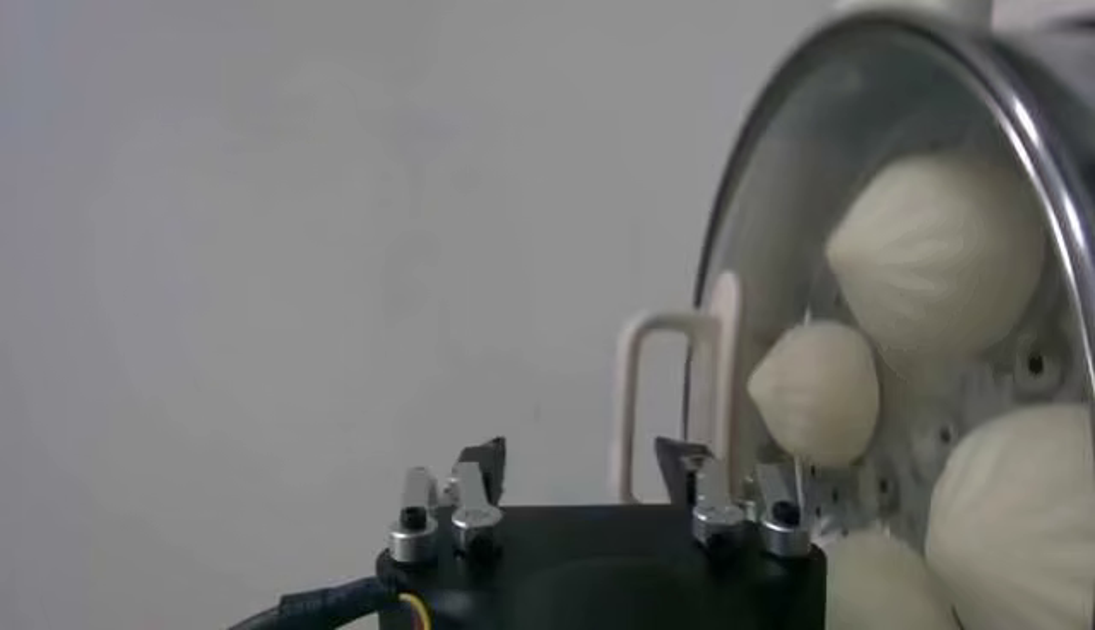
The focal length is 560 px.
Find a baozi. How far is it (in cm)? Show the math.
Pixel: (811, 387)
Edges: (788, 450), (850, 328)
Apparent size = √((850 − 788)² + (450 − 328)²) = 137 px
Physical size ≈ 6.8 cm
Distance = focal length × physical size ÷ apparent size = 560 × 6.8 ÷ 137 = 27.8 cm
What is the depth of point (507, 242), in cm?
52.6
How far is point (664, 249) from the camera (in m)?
0.52
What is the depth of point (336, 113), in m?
0.52
